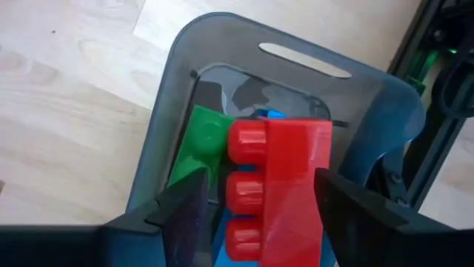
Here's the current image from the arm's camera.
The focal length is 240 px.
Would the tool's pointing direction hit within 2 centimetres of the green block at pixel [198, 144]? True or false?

false

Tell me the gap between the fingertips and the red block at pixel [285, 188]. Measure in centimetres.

4.8 centimetres

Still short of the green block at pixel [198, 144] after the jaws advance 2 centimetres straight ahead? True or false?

true

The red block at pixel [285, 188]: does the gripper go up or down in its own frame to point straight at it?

down

